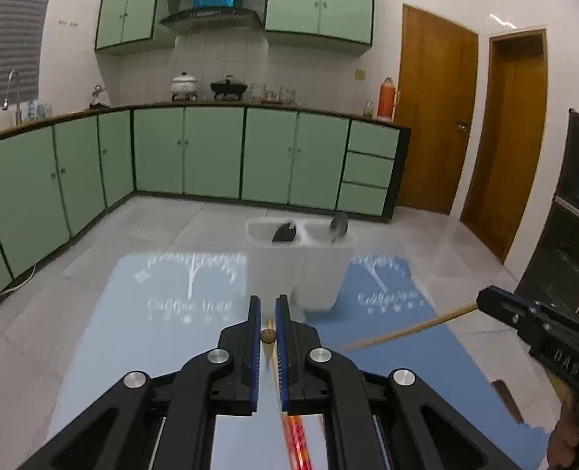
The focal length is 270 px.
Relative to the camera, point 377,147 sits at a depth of 180 centimetres.
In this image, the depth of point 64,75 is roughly 126 centimetres.
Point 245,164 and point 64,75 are 173 centimetres apart.
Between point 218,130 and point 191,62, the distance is 92 centimetres.
